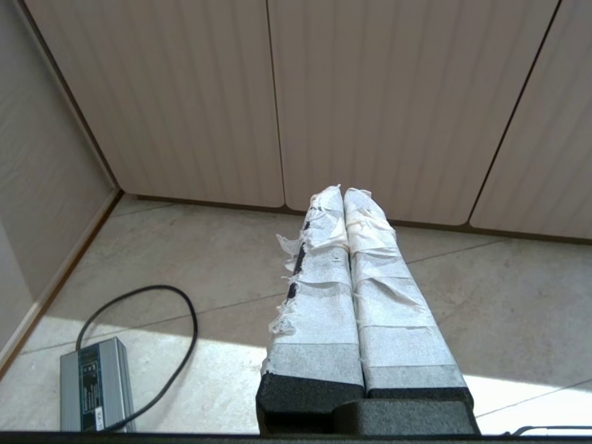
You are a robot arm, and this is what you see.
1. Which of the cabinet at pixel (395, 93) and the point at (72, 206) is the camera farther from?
point at (72, 206)
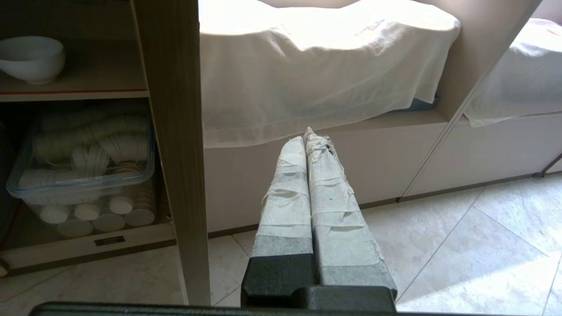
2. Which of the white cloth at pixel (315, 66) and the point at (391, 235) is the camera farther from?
point at (391, 235)
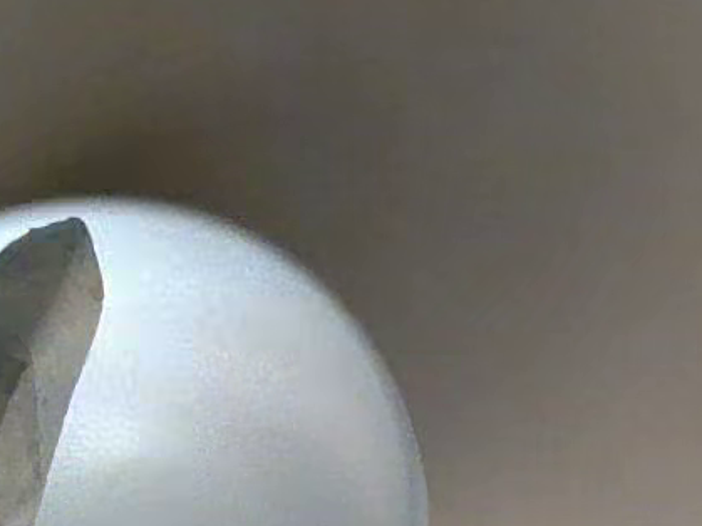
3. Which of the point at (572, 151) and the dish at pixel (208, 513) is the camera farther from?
point at (572, 151)
